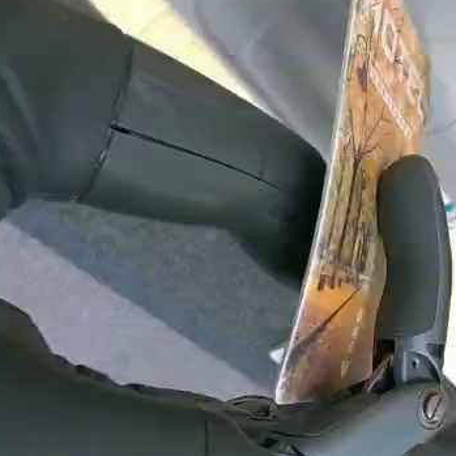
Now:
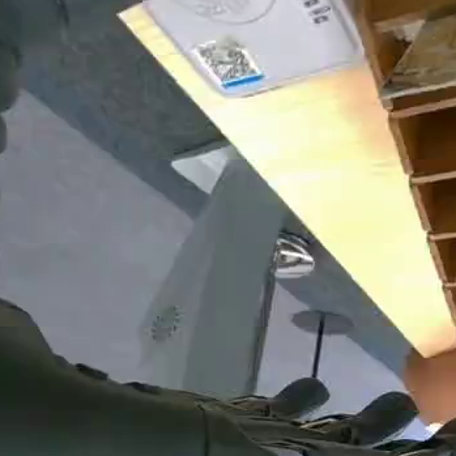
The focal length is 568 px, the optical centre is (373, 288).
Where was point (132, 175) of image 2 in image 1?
[233, 370]
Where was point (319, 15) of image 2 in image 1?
out of view
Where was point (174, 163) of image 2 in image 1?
[273, 353]
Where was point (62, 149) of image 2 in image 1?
[167, 354]
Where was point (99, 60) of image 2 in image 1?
[201, 265]
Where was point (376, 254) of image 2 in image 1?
out of view
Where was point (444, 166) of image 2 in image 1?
out of view
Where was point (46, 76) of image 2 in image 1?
[154, 287]
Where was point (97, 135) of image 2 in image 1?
[200, 335]
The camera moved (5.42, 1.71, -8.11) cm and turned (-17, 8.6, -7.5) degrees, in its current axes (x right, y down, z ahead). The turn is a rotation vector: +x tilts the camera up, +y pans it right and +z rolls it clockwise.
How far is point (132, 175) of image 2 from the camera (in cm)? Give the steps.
Match in image 1: (233, 370)
Lens distortion: small
Without the rotation = (233, 370) rotated by (17, -8.6, 7.5) degrees = (138, 174)
Disparity in x = 138 - 132 = 6 px, too small to triangulate
Estimated depth ≈ 163.7 cm
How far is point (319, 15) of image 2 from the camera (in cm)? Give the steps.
Match in image 1: out of view, so can't triangulate
Estimated depth ≈ 21.7 cm
